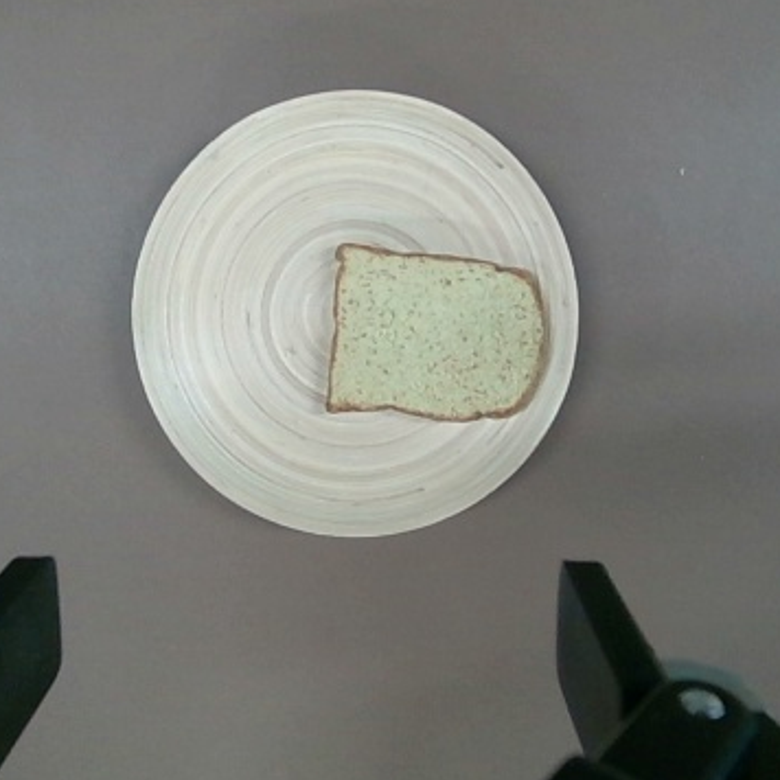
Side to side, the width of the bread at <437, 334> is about 14.4 cm.
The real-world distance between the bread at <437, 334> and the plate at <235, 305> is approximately 14.3 cm.
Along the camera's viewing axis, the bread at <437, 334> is 57.7 cm out.
